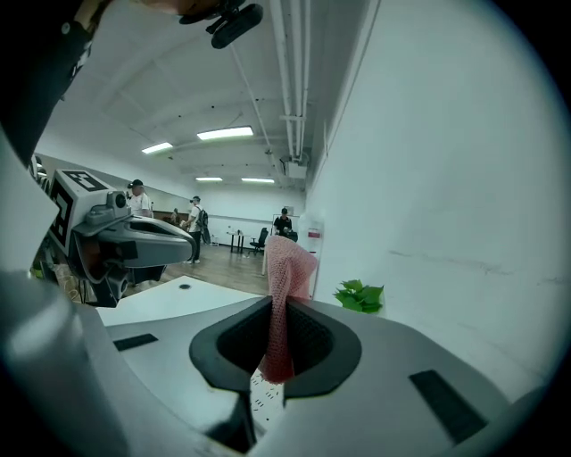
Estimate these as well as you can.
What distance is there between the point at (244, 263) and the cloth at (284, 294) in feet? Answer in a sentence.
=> It comes to 13 ft.
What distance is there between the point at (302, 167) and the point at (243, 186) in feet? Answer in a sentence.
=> It comes to 8 ft.
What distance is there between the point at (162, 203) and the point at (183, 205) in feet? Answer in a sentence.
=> It comes to 3 ft.
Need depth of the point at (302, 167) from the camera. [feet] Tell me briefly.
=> Looks like 11 ft.
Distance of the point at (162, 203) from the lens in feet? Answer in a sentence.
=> It's roughly 14 ft from the lens.
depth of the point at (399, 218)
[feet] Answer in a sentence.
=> It's roughly 1 ft from the lens.
